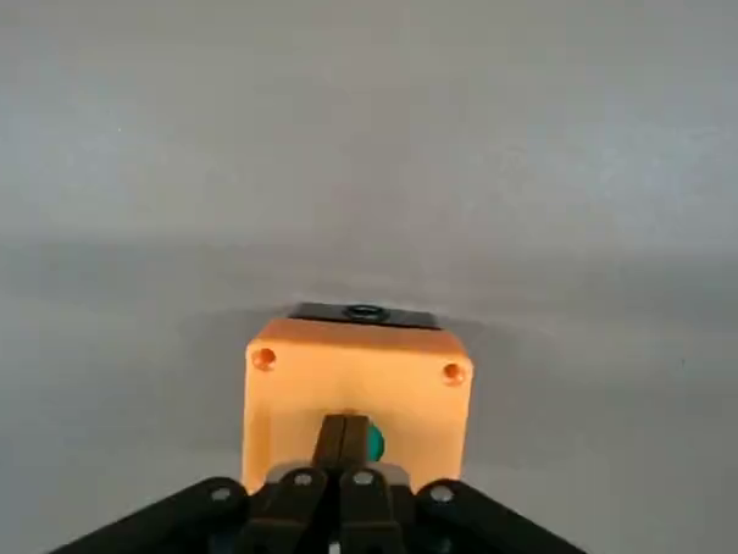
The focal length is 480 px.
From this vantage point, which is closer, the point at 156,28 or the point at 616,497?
the point at 156,28

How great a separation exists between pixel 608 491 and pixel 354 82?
0.244 meters

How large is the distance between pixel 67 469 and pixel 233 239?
6.08 inches

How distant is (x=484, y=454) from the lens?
0.796ft

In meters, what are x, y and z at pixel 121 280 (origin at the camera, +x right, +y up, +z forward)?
(-0.124, -0.002, 0.237)

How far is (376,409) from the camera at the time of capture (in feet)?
0.520

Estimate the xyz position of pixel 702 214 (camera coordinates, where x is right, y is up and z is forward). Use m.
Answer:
(0.161, 0.030, 0.226)

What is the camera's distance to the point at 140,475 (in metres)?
0.249

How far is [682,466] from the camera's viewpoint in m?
0.241

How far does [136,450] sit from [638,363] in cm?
26.4

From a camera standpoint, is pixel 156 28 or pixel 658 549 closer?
pixel 156 28

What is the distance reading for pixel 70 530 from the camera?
25.4cm

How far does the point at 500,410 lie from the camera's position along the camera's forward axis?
0.240 m

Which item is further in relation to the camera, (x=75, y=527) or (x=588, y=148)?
(x=75, y=527)

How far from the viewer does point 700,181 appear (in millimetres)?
224

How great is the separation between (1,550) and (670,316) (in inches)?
14.76

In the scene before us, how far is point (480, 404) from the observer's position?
0.239m

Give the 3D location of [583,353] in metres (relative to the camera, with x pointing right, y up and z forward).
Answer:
(0.108, -0.038, 0.235)

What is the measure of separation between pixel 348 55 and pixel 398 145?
0.155 feet

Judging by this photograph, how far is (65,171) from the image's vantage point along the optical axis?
0.231 meters

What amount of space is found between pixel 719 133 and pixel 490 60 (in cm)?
11.3

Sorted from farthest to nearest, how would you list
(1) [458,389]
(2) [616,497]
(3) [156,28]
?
(2) [616,497] > (3) [156,28] > (1) [458,389]

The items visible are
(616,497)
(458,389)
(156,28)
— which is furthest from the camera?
(616,497)
